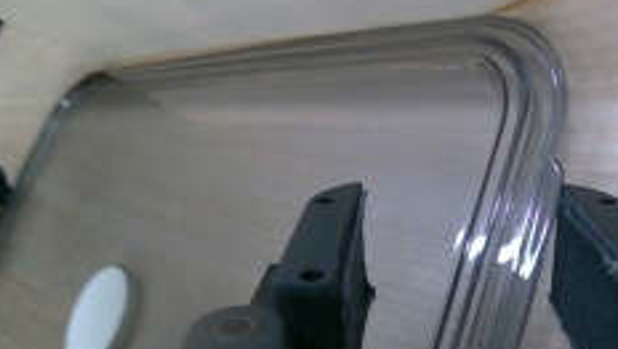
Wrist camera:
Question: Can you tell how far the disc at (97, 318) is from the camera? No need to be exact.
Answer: 21 cm, roughly.

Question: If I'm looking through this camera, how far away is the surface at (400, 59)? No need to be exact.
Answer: Looks like 16 cm.

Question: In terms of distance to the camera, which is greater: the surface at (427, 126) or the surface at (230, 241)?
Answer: That would be the surface at (230, 241).

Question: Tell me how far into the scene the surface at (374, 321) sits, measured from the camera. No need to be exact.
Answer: About 13 cm.

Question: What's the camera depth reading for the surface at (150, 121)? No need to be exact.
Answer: Its depth is about 26 cm.

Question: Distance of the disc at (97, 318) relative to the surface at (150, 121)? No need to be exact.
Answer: Best guess: 9 cm.

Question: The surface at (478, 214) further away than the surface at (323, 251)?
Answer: Yes

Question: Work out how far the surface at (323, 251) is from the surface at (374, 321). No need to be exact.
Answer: Around 6 cm.

